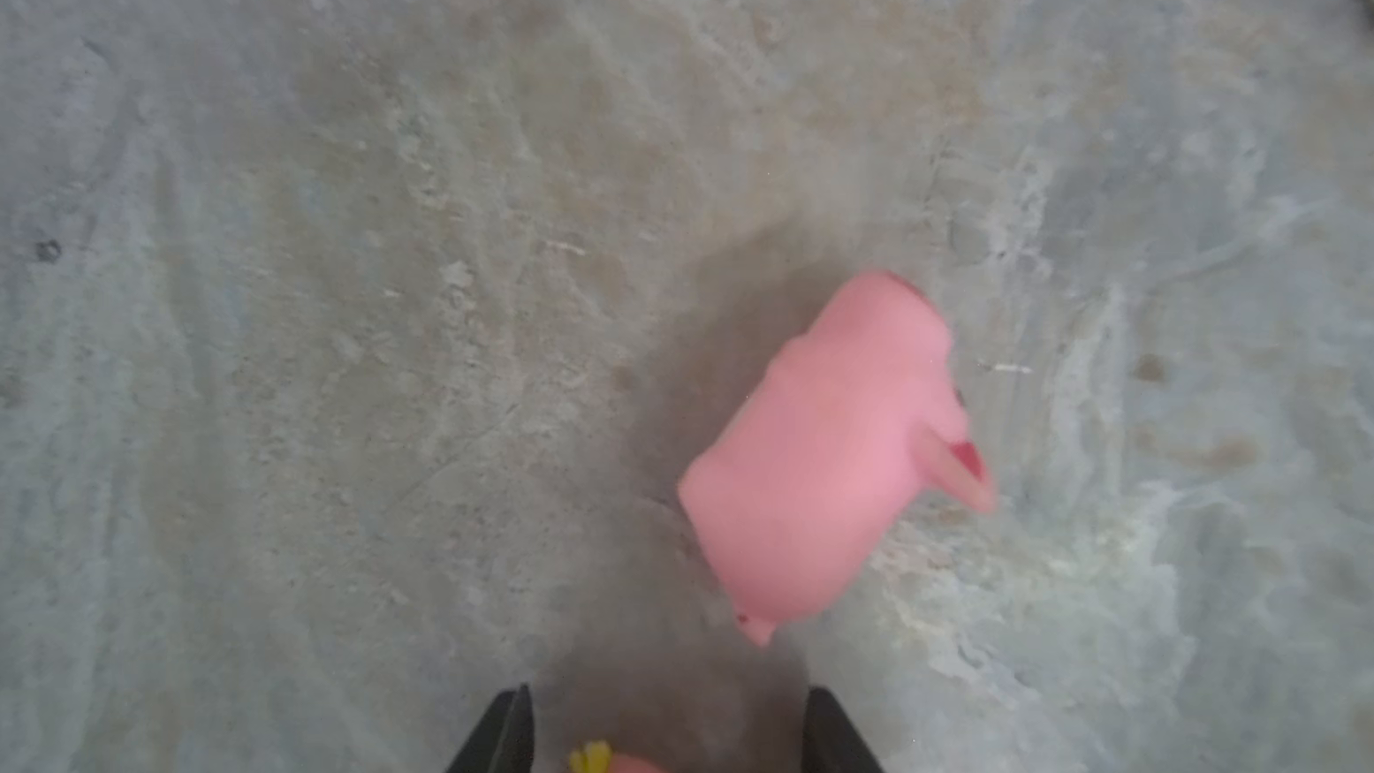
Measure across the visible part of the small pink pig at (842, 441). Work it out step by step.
Physical size ~ 3.8 cm
Edge pixels: (695, 529), (949, 378)
Size in the image = sqrt((949 - 695)**2 + (529 - 378)**2) = 295 px
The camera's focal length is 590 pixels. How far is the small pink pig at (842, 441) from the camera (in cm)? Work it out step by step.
Distance = focal length * physical size / size in the image = 590 * 3.8 / 295 = 7.6 cm
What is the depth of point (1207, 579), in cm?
9.5
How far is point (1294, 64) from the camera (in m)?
0.100
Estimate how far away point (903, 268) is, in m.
0.102
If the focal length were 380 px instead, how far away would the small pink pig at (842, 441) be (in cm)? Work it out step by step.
Distance = focal length * physical size / size in the image = 380 * 3.8 / 295 = 4.9 cm
